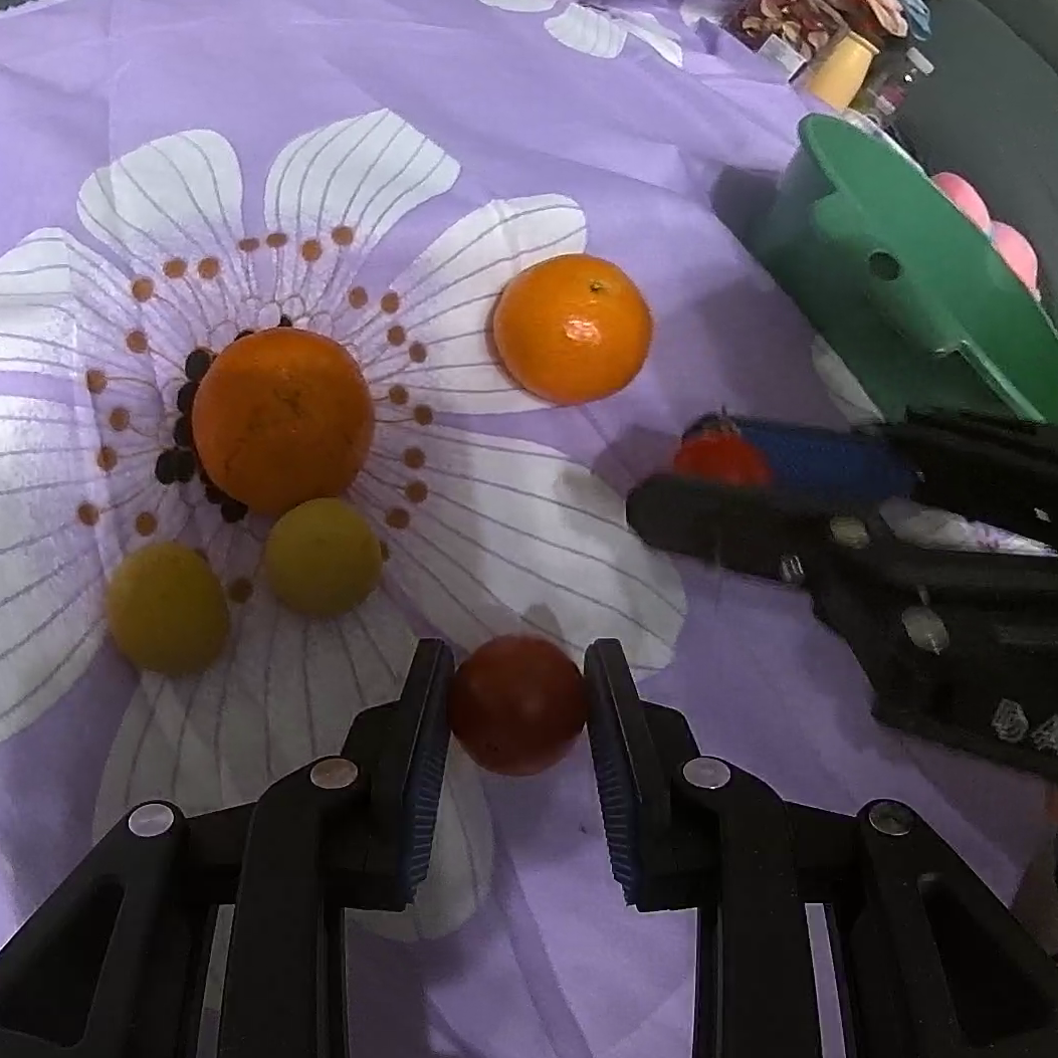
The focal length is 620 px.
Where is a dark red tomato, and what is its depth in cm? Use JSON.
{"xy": [516, 704], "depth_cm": 10.6}
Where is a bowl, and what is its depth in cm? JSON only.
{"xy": [906, 292], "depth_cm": 16.8}
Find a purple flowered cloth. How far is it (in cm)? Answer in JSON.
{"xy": [426, 112], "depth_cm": 23.4}
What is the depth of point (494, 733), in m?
0.106
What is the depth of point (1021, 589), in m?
0.074
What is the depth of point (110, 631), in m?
0.105
